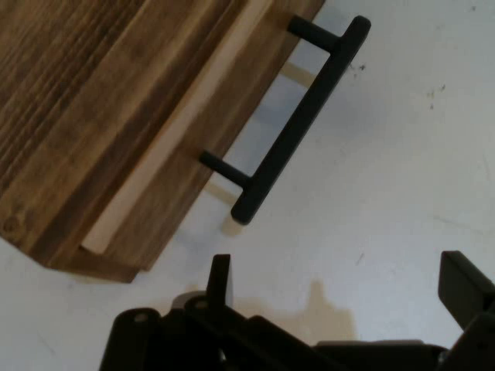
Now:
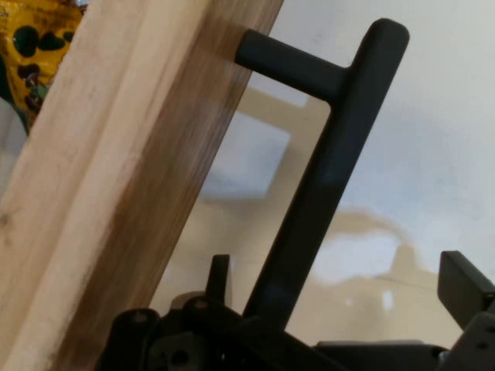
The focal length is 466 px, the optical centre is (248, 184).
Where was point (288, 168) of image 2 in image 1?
[385, 146]
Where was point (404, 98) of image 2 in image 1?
[458, 115]
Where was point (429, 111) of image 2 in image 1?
[473, 124]
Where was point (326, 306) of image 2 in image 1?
[401, 227]
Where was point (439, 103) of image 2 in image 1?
[479, 120]
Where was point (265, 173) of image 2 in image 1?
[370, 147]
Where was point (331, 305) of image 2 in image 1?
[405, 227]
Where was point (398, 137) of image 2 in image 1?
[453, 136]
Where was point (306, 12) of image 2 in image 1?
[403, 62]
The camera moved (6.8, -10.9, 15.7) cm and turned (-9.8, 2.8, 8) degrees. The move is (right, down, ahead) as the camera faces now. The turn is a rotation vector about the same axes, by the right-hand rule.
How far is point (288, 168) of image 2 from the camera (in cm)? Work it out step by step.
Match in image 1: (385, 146)
Lens distortion: small
With the camera's turn undone = (385, 146) rotated by (9.8, -2.8, -8) degrees = (352, 47)
Shift in y = 47 - 168 = -121 px
Pixels from centre = 47 - 184 = -137 px
Depth = (focal length × move down - pixels from centre × move ahead) / shift = (466 × (-10.9) - (-137) × 15.7) / (-121) = (-5079.4 - (-2150.9)) / (-121) = -2928.5 / (-121) = 24.2 cm
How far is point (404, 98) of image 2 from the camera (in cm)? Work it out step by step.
Match in image 1: (458, 115)
Lens distortion: small
With the camera's turn undone = (458, 115) rotated by (9.8, -2.8, -8) degrees = (423, 5)
Shift in y = 5 - 98 = -93 px
Pixels from centre = 5 - 184 = -179 px
Depth = (focal length × move down - pixels from centre × move ahead) / shift = (466 × (-10.9) - (-179) × 15.7) / (-93) = (-5079.4 - (-2810.3)) / (-93) = -2269.1 / (-93) = 24.4 cm
